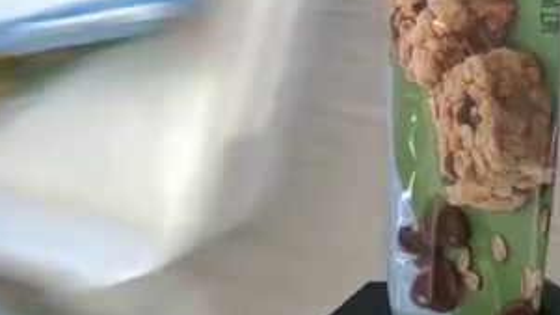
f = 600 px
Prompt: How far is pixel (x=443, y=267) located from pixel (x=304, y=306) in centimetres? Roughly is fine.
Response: 13

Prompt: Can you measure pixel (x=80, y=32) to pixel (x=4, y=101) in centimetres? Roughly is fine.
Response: 4

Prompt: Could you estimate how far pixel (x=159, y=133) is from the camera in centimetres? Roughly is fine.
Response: 22

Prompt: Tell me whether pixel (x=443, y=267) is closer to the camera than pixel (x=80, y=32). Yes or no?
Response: Yes

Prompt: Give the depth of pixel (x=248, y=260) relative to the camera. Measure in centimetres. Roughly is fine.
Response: 21

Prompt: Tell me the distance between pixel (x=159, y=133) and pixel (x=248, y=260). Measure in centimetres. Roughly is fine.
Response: 6

